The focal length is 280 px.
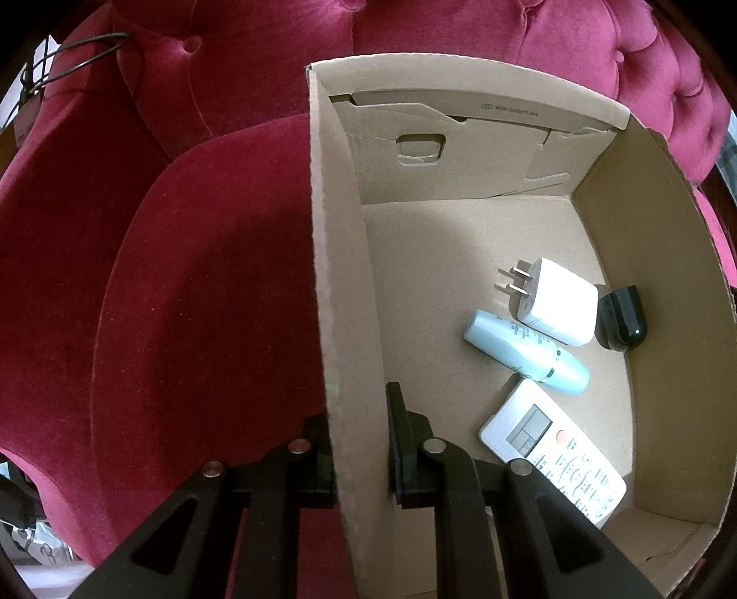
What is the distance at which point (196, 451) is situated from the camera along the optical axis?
15.3 cm

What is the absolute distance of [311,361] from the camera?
16.8cm

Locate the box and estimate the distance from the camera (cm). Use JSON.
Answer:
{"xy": [342, 294], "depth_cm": 7.1}

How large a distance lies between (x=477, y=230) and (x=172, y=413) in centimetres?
26.1

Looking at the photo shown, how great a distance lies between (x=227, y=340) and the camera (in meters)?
0.178

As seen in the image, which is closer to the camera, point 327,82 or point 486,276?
point 327,82

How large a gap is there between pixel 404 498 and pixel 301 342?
0.122 meters

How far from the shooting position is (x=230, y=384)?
16.7 cm

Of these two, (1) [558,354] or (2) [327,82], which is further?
(1) [558,354]

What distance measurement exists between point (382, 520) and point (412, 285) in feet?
0.460

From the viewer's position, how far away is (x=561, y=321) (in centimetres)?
14.0

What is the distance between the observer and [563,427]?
0.130 m

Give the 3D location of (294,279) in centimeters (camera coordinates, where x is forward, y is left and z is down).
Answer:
(18.8, 4.7, -2.5)

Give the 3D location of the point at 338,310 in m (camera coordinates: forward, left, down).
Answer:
(0.066, 0.006, -0.001)

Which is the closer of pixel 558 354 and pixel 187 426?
pixel 558 354

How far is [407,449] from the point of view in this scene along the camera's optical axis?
79mm

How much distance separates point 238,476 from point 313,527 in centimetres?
10.3

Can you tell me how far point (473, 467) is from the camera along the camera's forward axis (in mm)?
68
